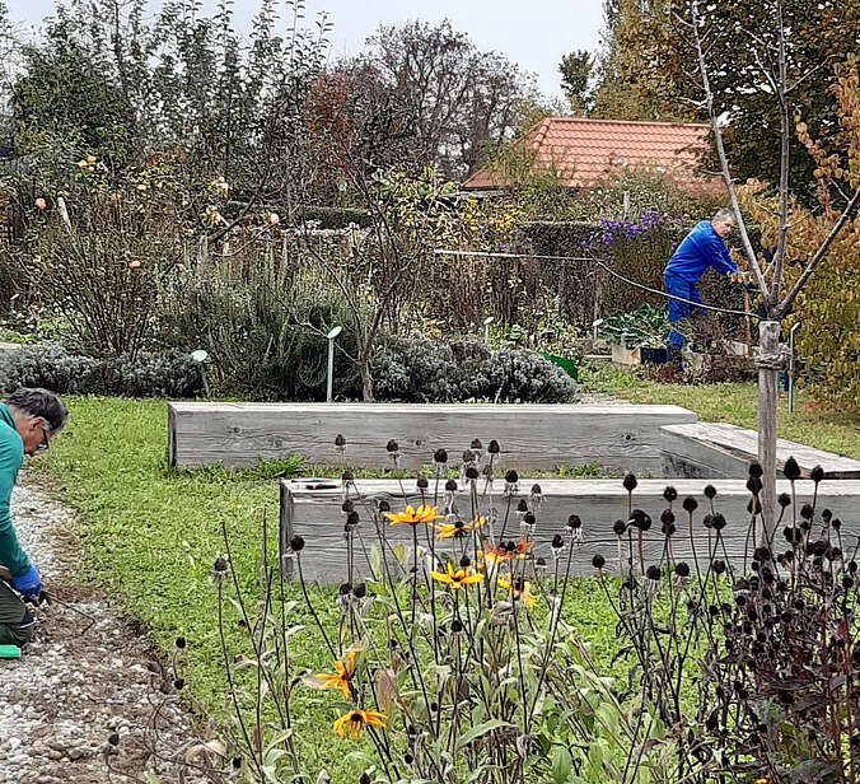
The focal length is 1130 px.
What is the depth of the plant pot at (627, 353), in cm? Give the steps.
Edge pixels: (611, 355), (640, 355)
Actual span ≈ 32.3 cm
Apparent span = 640 - 611 = 29 px
Distance = focal length * actual span / apparent span = 1130 * 32.3 / 29 = 1258.6 cm
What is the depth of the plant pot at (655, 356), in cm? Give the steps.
Edge pixels: (639, 354), (668, 356)
Actual span ≈ 30.2 cm
Apparent span = sqrt((668 - 639)^2 + (356 - 354)^2) = 29 px
Distance = focal length * actual span / apparent span = 1130 * 30.2 / 29 = 1176.8 cm
